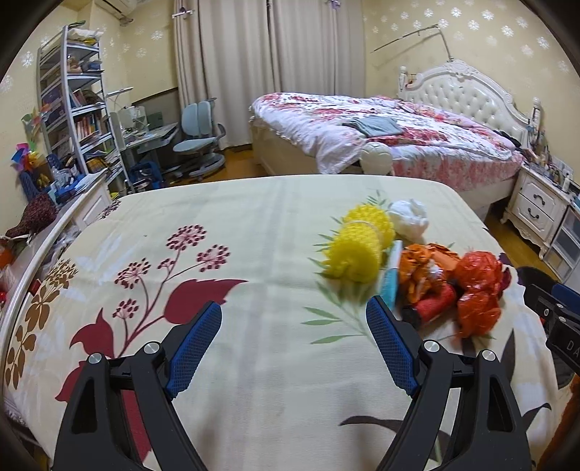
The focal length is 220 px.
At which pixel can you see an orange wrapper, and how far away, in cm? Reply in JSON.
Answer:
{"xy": [421, 270], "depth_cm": 15.3}

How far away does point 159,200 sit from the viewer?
374mm

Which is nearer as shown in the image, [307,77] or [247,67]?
[247,67]

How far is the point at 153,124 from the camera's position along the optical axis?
83.76 inches

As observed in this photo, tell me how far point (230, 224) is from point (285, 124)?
2.966ft

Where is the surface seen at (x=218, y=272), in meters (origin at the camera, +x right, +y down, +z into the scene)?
(-0.073, 0.038, 0.218)

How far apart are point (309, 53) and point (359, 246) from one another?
309.7cm

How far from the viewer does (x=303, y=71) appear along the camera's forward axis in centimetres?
230.5

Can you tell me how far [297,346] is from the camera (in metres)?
0.152

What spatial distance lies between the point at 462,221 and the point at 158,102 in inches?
118.92

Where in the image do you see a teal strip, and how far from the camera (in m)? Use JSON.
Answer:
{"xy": [391, 281], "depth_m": 0.174}

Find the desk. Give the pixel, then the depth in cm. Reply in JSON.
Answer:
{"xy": [253, 225], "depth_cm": 28.0}

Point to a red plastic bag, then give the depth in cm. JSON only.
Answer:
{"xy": [476, 286], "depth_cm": 13.0}

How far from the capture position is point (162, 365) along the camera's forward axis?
0.208 ft

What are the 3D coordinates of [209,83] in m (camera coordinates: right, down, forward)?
(-0.943, -1.791, 2.042)

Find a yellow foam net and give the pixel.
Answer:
(357,247)

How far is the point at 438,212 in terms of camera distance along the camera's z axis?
28.4cm

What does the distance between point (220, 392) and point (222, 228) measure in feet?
0.660

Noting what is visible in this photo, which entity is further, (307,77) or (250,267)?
(307,77)

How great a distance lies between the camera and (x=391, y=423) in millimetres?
96

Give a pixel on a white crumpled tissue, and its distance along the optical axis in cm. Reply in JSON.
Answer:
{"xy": [410, 217], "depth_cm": 22.2}

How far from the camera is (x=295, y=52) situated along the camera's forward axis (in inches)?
83.36

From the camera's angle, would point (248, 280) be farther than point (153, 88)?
No
